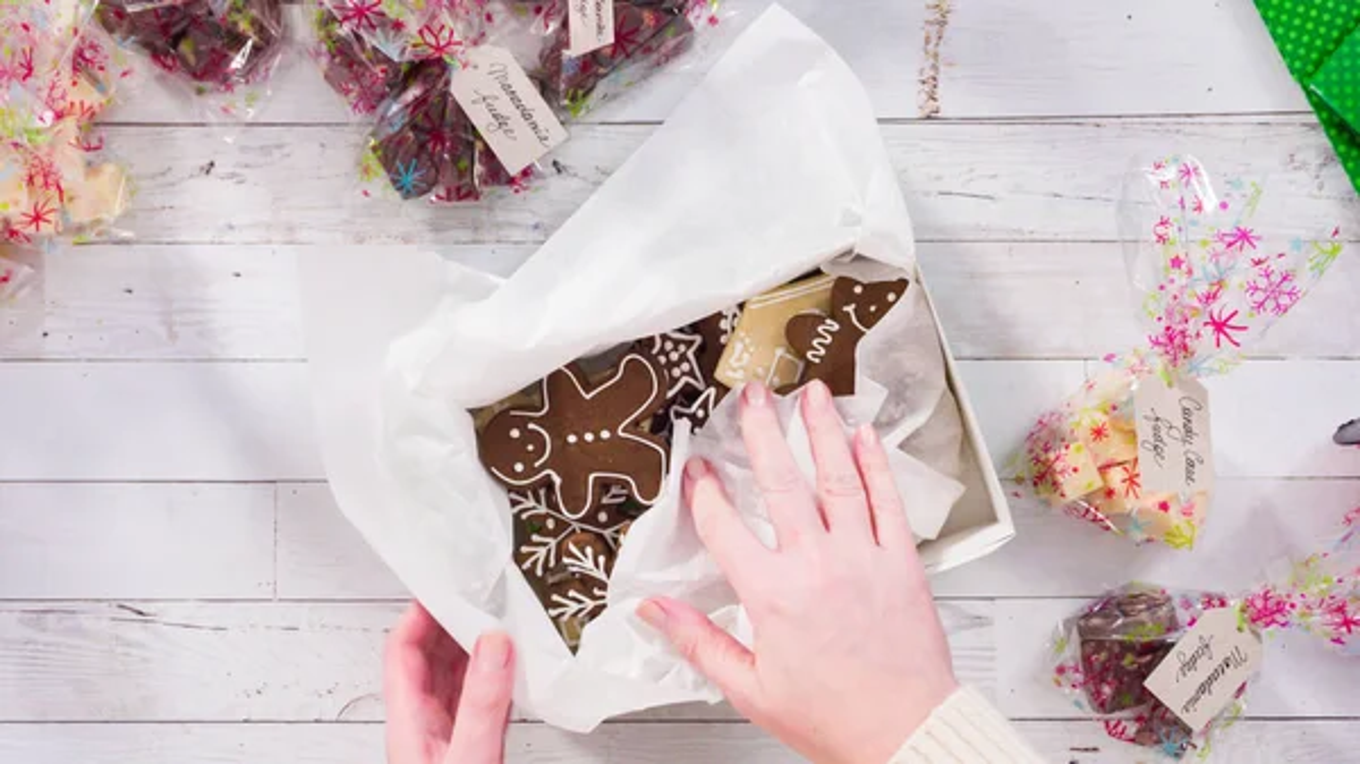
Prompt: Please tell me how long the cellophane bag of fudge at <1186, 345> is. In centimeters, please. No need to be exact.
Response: Approx. 19 centimeters.

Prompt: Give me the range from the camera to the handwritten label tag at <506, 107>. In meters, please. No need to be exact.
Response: Approx. 0.95 meters.

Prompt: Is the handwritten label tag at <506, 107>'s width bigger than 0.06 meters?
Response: No.

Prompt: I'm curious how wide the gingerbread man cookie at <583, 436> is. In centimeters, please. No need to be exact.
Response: Approx. 7 centimeters.

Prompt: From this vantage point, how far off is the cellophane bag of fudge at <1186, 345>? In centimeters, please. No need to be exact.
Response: Approx. 93 centimeters.

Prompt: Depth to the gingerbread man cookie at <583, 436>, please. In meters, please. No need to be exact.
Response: Approx. 0.93 meters.

